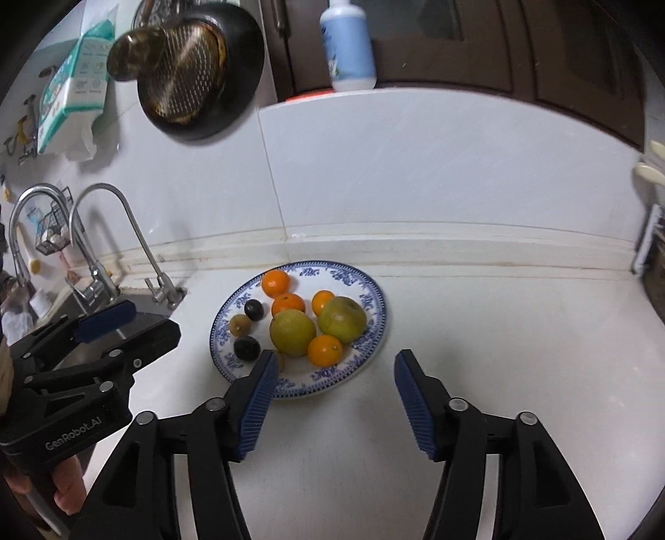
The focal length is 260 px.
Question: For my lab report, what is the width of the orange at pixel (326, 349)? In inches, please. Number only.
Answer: 1.3

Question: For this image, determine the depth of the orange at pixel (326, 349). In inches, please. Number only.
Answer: 9.2

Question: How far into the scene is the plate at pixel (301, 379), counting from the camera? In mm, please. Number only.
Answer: 234

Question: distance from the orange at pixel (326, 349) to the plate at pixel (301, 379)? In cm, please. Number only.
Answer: 4.0

